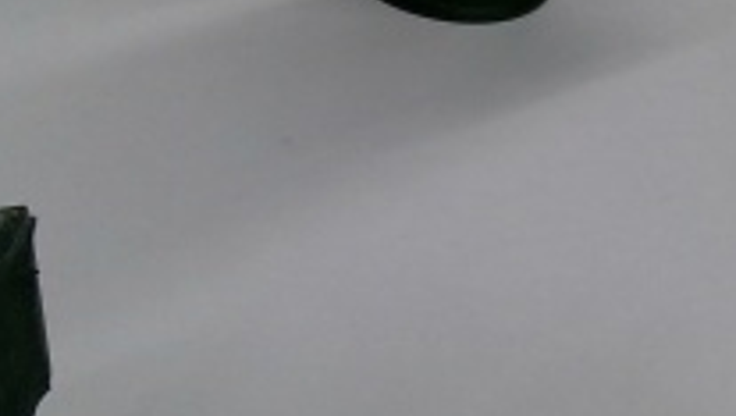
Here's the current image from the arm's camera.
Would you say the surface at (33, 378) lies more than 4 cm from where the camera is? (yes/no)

yes

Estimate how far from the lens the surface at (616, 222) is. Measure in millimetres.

It's 218 mm away.

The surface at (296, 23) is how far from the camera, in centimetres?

I'd estimate 27.3 cm.

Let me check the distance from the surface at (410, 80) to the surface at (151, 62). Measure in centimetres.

Just about 8.4 cm.

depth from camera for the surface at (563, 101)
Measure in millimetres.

257 mm.

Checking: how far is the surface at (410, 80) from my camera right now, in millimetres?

It's about 256 mm away.

